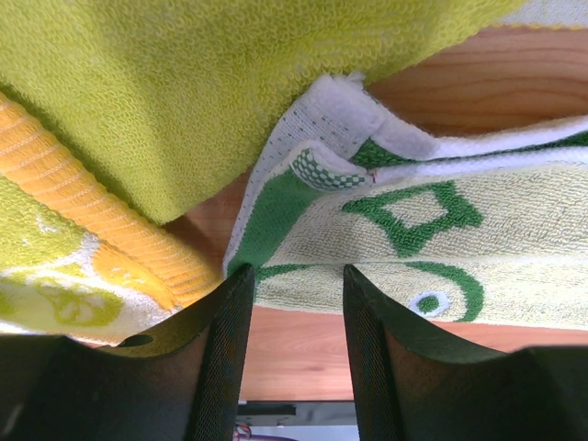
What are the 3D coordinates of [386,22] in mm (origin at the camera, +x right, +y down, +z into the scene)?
(16, -37, 66)

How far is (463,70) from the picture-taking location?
8.4 cm

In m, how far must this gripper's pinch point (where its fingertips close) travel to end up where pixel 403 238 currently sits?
0.049

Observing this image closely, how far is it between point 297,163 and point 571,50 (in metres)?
0.067

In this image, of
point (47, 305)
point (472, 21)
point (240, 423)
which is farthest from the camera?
point (240, 423)

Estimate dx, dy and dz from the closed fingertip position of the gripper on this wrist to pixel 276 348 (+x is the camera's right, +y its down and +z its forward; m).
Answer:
(-0.015, 0.063, 0.090)

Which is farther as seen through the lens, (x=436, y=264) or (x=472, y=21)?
(x=436, y=264)

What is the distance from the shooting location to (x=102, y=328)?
0.145 metres

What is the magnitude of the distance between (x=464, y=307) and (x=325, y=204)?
0.345ft

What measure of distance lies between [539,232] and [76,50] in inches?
5.40

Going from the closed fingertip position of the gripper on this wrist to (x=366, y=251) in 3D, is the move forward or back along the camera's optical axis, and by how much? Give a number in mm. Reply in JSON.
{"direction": "back", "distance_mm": 22}

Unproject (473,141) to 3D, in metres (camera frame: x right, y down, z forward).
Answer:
(0.040, -0.019, 0.081)

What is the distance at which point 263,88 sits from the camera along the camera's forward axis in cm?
7.6

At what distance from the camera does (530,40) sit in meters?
0.078

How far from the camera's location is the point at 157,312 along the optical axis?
148 mm

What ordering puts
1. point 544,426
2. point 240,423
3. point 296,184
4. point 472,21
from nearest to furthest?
1. point 544,426
2. point 472,21
3. point 296,184
4. point 240,423

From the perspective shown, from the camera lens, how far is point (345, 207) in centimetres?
11.3

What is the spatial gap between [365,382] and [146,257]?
83 millimetres

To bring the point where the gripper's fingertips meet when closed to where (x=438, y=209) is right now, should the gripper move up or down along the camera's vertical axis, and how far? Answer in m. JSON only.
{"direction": "up", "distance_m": 0.025}

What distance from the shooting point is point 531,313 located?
180 mm

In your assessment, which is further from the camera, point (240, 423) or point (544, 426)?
point (240, 423)

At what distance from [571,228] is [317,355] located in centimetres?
18.0

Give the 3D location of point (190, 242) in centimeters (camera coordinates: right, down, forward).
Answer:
(-4.2, 0.7, 13.6)

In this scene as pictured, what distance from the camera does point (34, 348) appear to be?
33 mm

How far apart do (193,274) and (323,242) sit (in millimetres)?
51

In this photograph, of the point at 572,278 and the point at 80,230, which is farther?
the point at 572,278

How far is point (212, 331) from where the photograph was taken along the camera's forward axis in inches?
3.19
